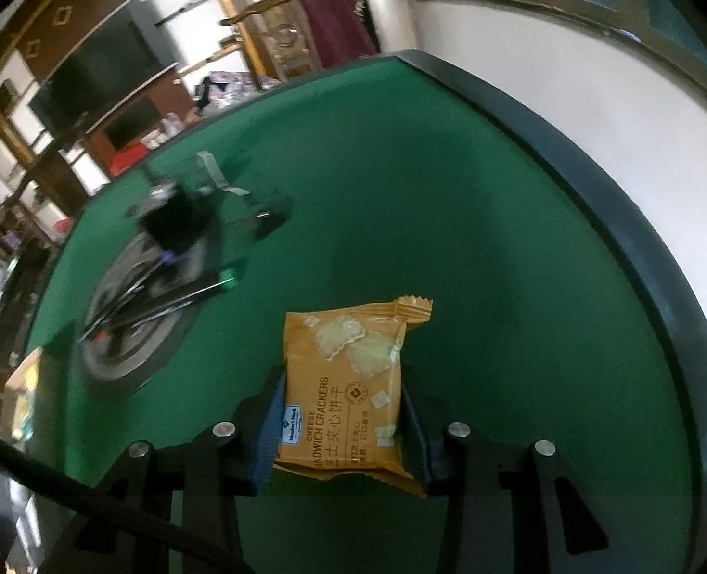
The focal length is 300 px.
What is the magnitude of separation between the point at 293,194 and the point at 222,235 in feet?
0.243

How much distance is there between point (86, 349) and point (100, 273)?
0.127 m

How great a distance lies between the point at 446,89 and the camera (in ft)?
1.027

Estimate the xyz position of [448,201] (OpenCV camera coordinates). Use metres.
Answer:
(0.070, -0.063, 0.204)

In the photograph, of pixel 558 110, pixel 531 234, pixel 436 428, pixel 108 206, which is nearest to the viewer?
pixel 436 428

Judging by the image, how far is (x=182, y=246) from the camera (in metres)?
0.249

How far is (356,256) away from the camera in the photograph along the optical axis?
0.196 meters

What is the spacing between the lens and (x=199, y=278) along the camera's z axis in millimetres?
216

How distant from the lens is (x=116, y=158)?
62.92 inches

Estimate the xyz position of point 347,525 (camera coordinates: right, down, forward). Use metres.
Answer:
(-0.002, 0.114, 0.109)

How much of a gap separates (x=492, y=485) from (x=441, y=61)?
54.9 cm

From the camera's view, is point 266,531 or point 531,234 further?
point 531,234

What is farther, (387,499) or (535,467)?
(387,499)

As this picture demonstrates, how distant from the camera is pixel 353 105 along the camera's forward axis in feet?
1.102

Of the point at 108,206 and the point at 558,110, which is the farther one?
the point at 558,110

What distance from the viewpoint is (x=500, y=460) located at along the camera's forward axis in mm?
66

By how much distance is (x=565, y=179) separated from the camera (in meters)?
0.181

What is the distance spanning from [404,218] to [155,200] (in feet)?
0.723

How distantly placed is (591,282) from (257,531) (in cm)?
24.2

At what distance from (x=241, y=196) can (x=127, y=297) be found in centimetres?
15.8

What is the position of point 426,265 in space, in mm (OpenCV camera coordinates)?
(45, -13, 179)

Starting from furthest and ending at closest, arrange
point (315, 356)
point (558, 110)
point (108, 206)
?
point (558, 110), point (108, 206), point (315, 356)

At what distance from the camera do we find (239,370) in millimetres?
170
